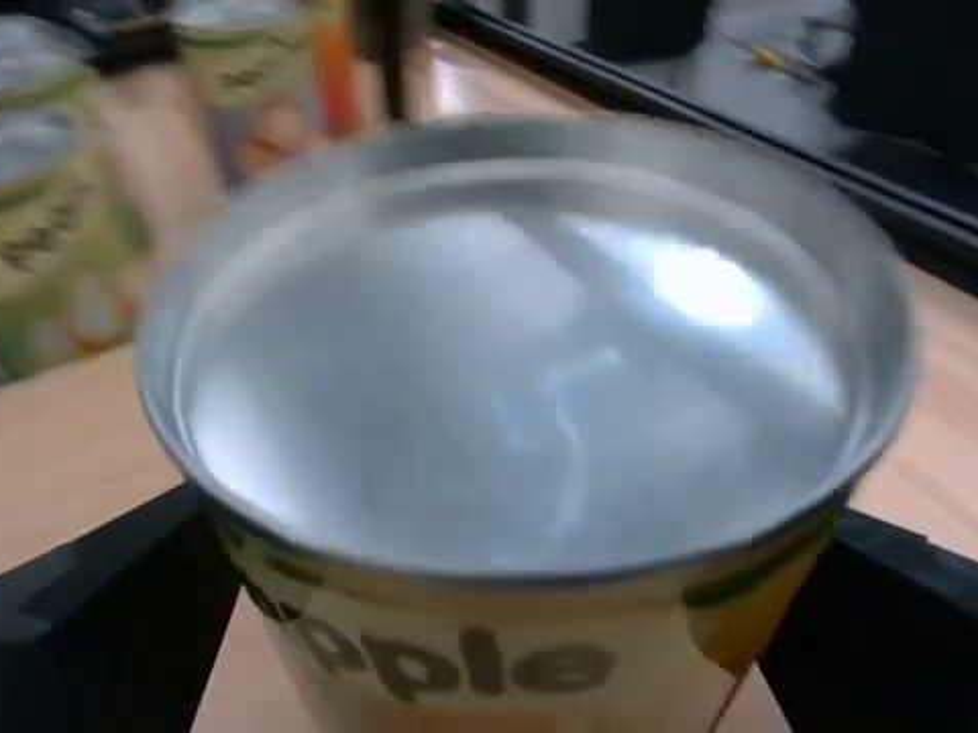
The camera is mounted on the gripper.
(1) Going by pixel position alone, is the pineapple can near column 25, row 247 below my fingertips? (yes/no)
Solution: no
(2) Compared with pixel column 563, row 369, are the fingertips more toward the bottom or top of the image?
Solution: bottom
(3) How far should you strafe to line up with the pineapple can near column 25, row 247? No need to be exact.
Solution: 14 centimeters left
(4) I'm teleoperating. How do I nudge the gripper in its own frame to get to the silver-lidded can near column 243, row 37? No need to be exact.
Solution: 10 centimeters left, 10 centimeters up, 26 centimeters forward
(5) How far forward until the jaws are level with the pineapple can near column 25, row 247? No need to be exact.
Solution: 12 centimeters
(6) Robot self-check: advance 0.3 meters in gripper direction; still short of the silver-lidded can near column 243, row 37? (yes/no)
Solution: no
